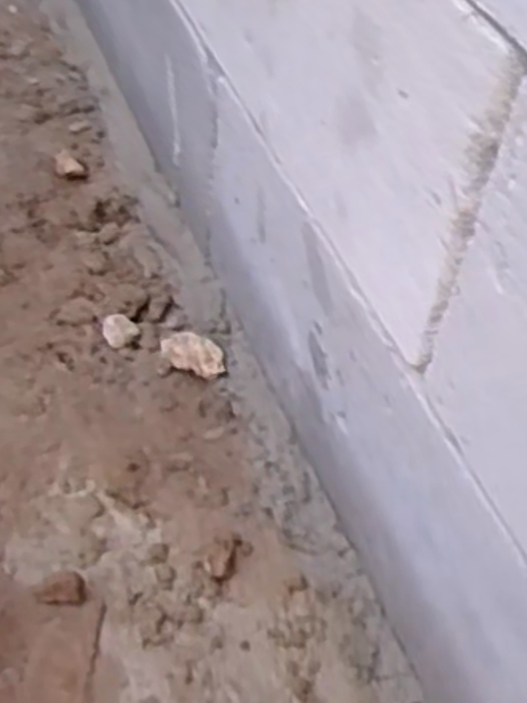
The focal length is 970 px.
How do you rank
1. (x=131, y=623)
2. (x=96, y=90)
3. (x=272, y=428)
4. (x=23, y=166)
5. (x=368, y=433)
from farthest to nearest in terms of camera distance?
(x=96, y=90), (x=23, y=166), (x=272, y=428), (x=131, y=623), (x=368, y=433)

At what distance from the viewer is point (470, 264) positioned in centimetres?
42.9

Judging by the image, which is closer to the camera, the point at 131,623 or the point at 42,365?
the point at 131,623

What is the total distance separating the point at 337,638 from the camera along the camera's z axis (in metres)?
0.656

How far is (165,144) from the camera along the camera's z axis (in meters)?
0.874

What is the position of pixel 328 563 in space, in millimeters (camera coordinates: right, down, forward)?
(43, 142, 671)

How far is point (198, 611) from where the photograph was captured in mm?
667

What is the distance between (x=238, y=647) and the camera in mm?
650

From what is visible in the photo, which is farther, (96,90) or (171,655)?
(96,90)

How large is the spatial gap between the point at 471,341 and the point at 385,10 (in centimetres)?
15.5

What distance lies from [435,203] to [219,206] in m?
0.330

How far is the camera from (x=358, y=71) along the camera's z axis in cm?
47.5

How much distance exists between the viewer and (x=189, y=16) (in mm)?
711

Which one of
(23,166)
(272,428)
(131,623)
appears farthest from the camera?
(23,166)

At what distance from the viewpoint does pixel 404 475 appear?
0.553 m

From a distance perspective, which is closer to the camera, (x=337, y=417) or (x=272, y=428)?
(x=337, y=417)

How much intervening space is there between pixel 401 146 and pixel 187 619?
362 millimetres

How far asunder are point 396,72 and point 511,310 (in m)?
0.123

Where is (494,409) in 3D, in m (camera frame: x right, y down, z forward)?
(0.101, 0.025, 0.437)

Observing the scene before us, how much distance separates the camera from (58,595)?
65.1cm

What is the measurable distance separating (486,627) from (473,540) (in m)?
0.047

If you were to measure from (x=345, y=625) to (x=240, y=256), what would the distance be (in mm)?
275

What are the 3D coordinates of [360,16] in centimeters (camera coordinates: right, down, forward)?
(4.6, -16.0, 45.7)
